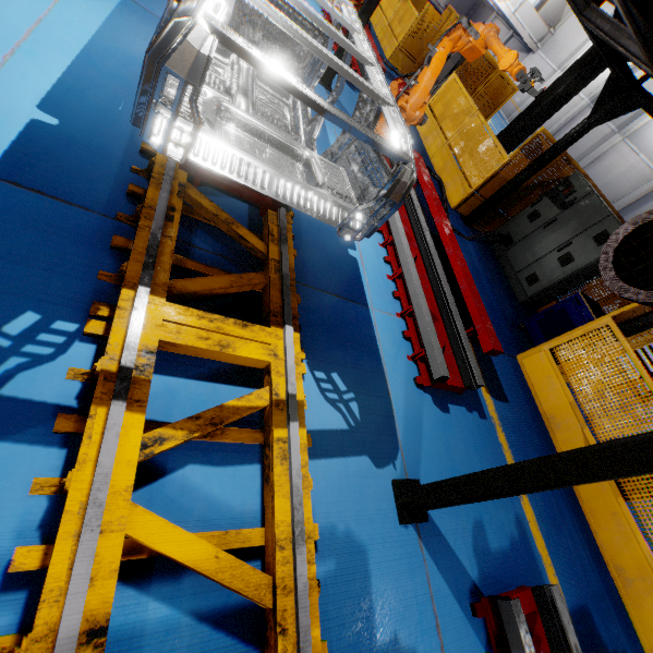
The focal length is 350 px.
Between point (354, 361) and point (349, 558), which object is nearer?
point (349, 558)

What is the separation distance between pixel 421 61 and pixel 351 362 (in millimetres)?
13830

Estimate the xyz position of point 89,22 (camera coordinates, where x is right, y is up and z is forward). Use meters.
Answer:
(-2.71, 3.48, 3.95)

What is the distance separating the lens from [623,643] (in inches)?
161

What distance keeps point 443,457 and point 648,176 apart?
24339mm

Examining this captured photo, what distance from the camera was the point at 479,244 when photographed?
824 cm

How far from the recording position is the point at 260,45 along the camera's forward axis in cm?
477

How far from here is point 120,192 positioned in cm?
306

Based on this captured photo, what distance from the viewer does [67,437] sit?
2019 mm

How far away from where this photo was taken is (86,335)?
7.64 ft

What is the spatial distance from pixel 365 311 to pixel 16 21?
4.55 metres

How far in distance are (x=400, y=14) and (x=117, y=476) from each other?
16580mm

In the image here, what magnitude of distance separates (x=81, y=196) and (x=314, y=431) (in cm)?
274

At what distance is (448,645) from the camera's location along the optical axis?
2.79 m

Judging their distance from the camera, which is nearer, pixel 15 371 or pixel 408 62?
pixel 15 371

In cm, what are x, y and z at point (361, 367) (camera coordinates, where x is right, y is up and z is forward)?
(38, -45, 378)

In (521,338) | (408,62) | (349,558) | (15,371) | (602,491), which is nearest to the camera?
(15,371)

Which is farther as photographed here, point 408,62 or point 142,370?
point 408,62

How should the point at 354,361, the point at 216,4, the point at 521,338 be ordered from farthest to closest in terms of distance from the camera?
the point at 521,338 > the point at 354,361 > the point at 216,4

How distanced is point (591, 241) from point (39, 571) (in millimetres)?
8927

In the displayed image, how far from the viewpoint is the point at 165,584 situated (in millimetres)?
1958

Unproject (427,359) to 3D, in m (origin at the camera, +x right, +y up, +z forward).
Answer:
(1.21, -0.39, 4.18)

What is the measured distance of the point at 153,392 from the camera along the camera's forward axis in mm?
2413
